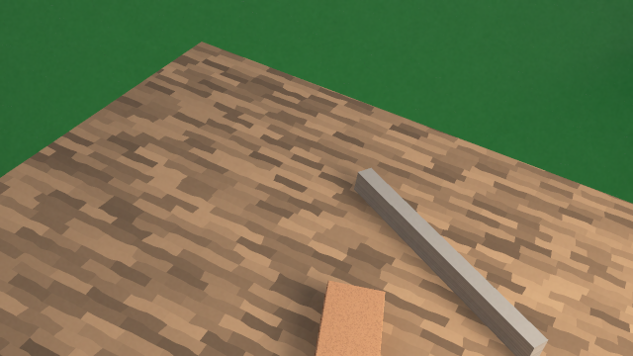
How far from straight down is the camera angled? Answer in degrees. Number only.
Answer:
51
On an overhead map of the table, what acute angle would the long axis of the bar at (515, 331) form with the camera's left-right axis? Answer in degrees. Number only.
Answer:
57
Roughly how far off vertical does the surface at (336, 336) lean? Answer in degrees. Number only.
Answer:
90
